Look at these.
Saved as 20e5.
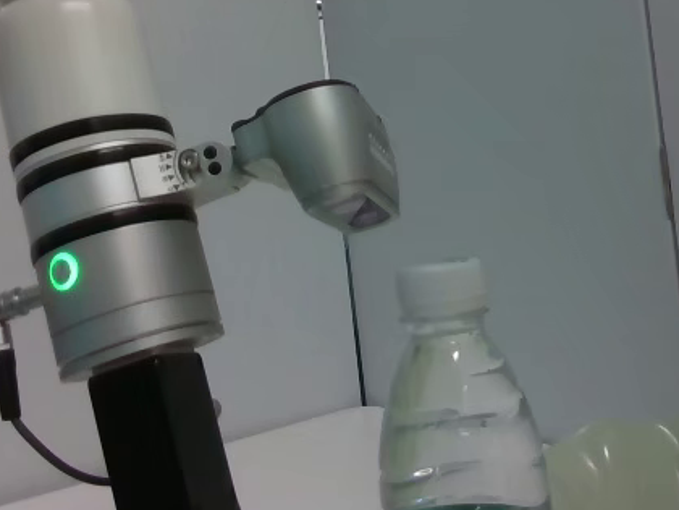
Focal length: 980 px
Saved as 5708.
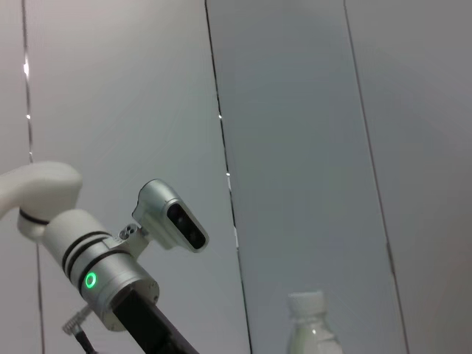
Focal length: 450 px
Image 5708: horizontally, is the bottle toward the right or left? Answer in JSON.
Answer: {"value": "right"}
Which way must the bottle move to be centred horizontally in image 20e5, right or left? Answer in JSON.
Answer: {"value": "left"}
